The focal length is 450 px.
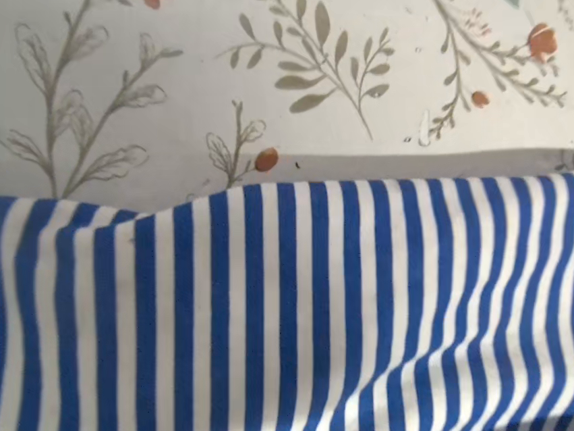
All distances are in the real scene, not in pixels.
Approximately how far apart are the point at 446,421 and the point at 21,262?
0.415ft

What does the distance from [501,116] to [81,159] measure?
0.131 meters

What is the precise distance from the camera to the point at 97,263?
4.89 inches

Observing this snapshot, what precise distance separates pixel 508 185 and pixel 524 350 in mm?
50

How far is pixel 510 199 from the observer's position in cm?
13.6

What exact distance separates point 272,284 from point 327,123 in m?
0.050

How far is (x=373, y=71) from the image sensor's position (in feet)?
0.469

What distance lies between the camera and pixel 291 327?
12.7 cm

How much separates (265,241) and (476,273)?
0.211ft

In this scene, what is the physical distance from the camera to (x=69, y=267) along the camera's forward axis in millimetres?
123

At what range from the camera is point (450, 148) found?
14.6cm

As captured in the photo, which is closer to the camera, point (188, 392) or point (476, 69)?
point (188, 392)

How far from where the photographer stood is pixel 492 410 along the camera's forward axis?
5.31 inches

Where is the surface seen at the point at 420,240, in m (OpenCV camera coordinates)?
(0.039, 0.007, 0.131)

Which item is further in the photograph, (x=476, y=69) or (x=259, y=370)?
(x=476, y=69)

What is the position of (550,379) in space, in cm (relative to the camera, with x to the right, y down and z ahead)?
(8.5, 5.0, 13.8)

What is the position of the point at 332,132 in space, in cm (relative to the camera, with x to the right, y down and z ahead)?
(1.4, -2.4, 14.1)

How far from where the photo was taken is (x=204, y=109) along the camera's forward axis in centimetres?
13.6

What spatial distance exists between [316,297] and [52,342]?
7.0 cm

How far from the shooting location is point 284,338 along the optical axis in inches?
4.97
